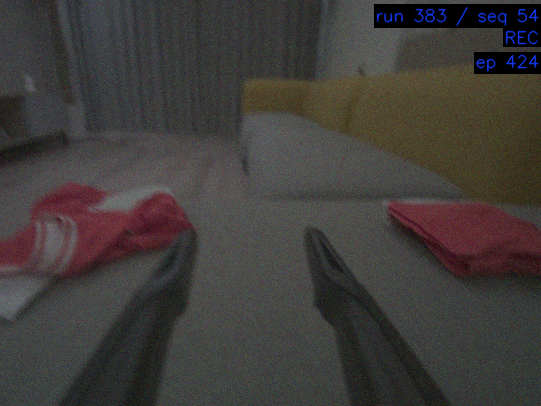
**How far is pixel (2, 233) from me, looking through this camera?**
1009 millimeters

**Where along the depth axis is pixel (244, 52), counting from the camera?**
3385 millimeters

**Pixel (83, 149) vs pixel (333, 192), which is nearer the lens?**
pixel (333, 192)

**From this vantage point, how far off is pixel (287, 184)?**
730 millimeters

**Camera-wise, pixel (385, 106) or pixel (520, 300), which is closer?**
pixel (520, 300)

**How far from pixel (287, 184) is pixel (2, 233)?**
1182 millimeters

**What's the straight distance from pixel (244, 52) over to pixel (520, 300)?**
3700 millimeters

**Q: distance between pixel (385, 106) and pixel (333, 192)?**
834 millimeters

